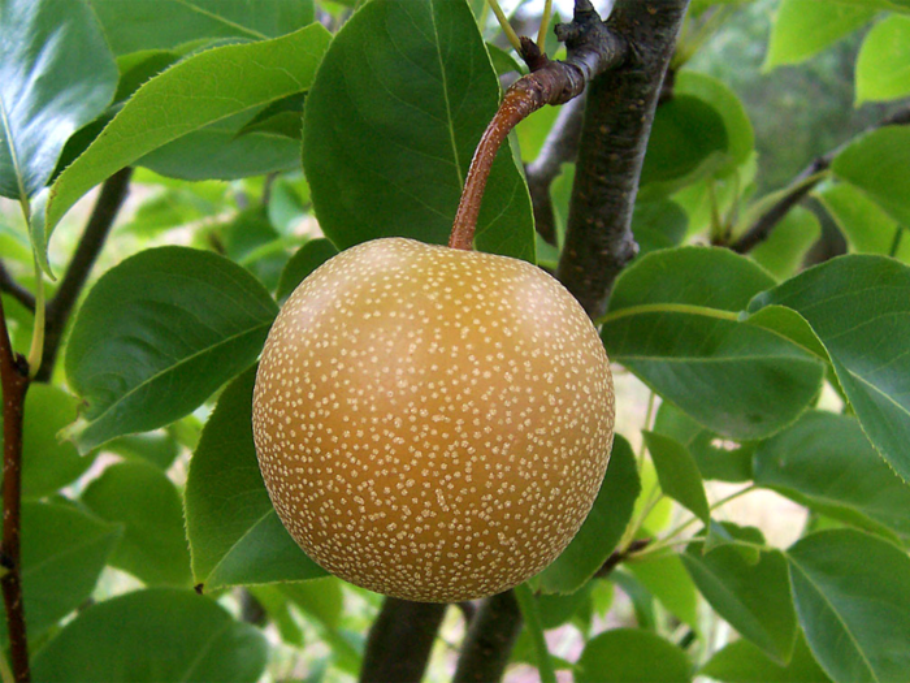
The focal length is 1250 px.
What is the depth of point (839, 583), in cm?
34.5
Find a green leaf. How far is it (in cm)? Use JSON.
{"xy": [186, 108], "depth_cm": 26.5}
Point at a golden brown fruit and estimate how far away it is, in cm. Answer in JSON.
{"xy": [433, 418], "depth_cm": 23.2}
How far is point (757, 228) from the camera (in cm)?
45.1
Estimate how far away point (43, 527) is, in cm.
35.8
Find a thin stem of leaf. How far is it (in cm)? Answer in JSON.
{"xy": [38, 323], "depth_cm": 30.3}
